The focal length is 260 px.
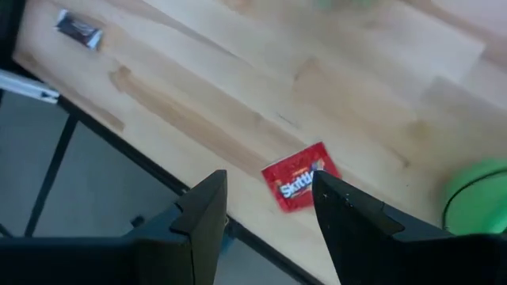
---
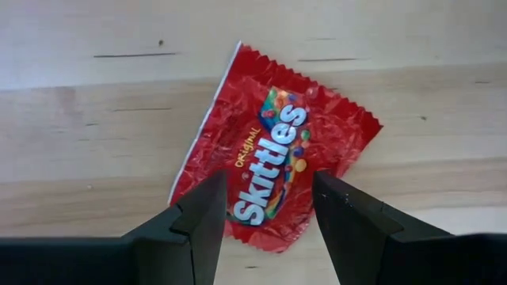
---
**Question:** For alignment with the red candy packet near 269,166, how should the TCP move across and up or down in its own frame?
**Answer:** Left: 0.3 centimetres and up: 0.5 centimetres

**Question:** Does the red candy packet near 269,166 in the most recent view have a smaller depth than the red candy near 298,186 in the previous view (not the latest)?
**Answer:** Yes

